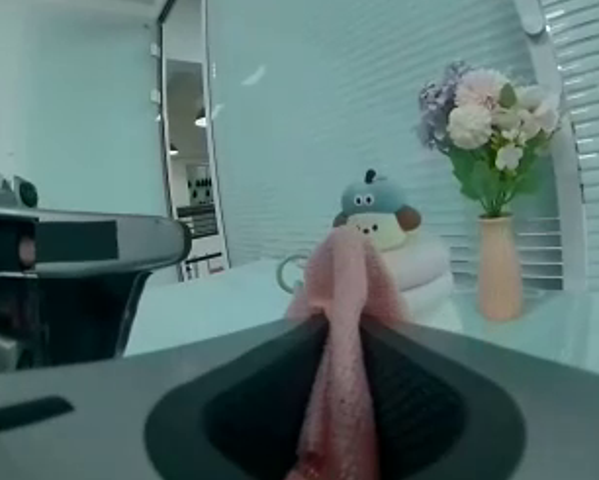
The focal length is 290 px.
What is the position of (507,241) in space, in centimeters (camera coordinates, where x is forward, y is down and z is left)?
(30.3, 1.3, -24.4)

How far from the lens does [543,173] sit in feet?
1.072

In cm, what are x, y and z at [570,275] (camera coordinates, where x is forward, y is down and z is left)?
(31.9, 7.0, -37.0)

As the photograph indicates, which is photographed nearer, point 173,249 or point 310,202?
point 173,249

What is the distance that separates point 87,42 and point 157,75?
20.73 inches

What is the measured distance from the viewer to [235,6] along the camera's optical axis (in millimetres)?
855

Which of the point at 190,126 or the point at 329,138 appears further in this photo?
the point at 190,126

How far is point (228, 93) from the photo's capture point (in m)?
0.979

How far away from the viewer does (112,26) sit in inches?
59.89

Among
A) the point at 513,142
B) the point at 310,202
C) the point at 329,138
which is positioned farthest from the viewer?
the point at 310,202

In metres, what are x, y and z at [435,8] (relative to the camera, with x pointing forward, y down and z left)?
(0.366, -0.385, -0.226)

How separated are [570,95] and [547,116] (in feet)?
0.534

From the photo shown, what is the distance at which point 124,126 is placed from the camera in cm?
166.6

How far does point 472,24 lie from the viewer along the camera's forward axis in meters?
0.330

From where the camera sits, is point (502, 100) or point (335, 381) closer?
point (335, 381)

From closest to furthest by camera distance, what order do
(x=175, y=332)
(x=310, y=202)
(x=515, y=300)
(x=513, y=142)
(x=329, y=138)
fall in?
(x=513, y=142), (x=515, y=300), (x=175, y=332), (x=329, y=138), (x=310, y=202)

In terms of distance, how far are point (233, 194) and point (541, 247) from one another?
37.34 inches

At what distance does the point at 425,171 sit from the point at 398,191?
15.66 inches

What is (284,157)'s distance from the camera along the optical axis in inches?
30.97

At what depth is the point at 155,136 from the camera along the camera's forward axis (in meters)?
1.786

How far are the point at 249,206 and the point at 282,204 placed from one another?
197 millimetres

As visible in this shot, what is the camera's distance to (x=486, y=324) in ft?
1.062
